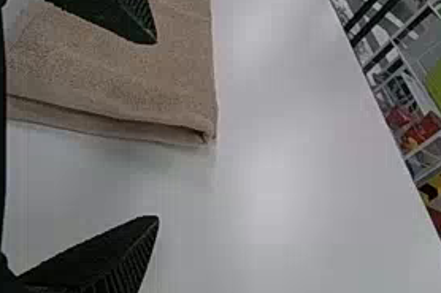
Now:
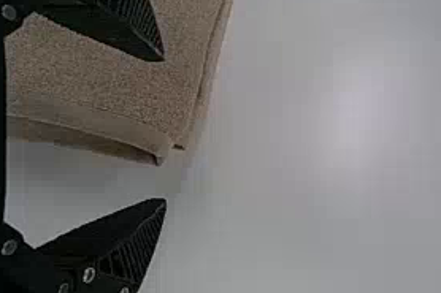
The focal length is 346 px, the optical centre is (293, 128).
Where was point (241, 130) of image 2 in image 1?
[246, 126]
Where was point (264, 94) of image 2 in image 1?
[252, 104]
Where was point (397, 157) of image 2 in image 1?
[348, 146]
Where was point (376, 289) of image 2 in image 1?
[367, 230]
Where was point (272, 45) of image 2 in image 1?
[246, 74]
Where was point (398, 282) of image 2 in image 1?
[379, 226]
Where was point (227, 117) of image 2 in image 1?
[234, 118]
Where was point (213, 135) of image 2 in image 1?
[229, 129]
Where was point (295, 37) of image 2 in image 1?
[259, 69]
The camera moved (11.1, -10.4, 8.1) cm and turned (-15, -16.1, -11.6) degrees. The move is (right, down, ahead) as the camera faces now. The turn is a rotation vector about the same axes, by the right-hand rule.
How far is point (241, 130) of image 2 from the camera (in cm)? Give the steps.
Match in image 1: (246, 126)
Lens distortion: small
Corrected for the turn = (246, 126) rotated by (15, 16.1, 11.6) degrees = (355, 33)
Parallax in x = 355 - 241 = 114 px
Pixels from centre = 355 - 293 = 62 px
Depth = (focal length * move right - pixels from centre * move ahead) / parallax = (346 * 11.1 - 62 * 8.1) / 114 = (3840.6 - 502.2) / 114 = 3338.4 / 114 = 29.3 cm
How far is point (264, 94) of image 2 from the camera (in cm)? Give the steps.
Match in image 1: (252, 104)
Lens distortion: small
Corrected for the turn = (252, 104) rotated by (15, 16.1, 11.6) degrees = (366, 10)
Parallax in x = 366 - 264 = 102 px
Pixels from centre = 366 - 293 = 73 px
Depth = (focal length * move right - pixels from centre * move ahead) / parallax = (346 * 11.1 - 73 * 8.1) / 102 = (3840.6 - 591.3) / 102 = 3249.3 / 102 = 31.9 cm
